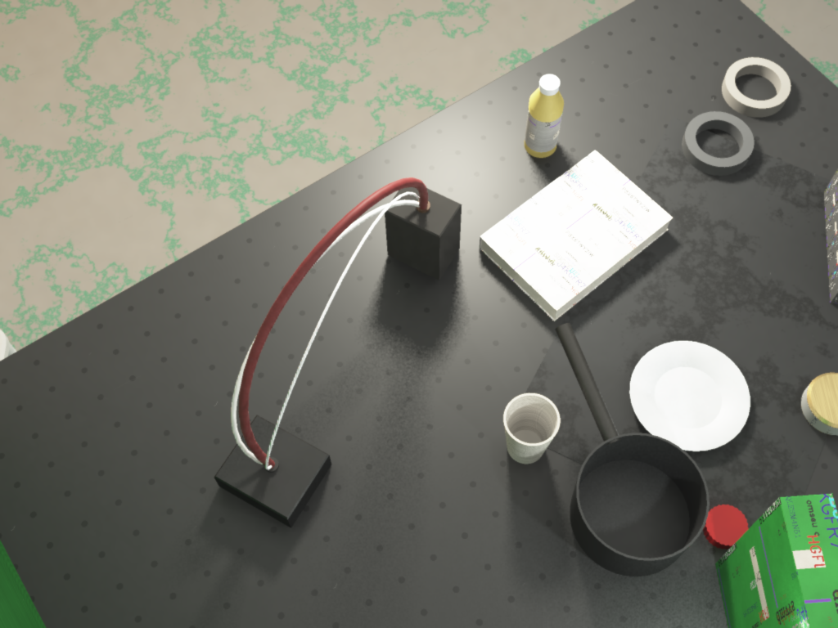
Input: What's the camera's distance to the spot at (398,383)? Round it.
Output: Its depth is about 5 ft.
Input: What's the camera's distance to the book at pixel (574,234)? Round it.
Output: Its depth is about 5 ft.
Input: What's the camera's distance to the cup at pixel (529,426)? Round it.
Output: Its depth is about 5 ft.
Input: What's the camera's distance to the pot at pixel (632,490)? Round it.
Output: Its depth is about 5 ft.
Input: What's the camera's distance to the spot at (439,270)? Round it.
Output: Its depth is about 5 ft.
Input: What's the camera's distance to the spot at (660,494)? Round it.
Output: Its depth is about 5 ft.
